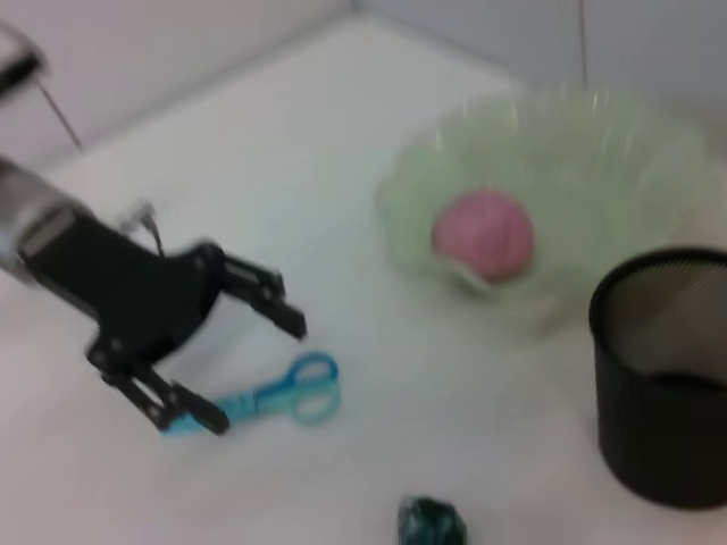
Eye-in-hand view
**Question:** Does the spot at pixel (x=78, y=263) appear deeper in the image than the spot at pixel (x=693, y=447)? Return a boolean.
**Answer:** True

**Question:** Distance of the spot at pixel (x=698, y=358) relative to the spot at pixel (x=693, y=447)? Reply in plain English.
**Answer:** Around 80 millimeters.

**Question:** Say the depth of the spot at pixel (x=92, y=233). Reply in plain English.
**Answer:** 383 millimeters.

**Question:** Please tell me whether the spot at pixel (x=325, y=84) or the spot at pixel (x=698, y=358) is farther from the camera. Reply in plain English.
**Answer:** Looks like the spot at pixel (x=325, y=84).

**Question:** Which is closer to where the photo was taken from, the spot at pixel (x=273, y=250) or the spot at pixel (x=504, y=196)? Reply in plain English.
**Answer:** the spot at pixel (x=504, y=196)

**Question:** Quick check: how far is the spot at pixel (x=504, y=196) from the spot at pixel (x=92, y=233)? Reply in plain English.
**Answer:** The distance is about 251 millimeters.

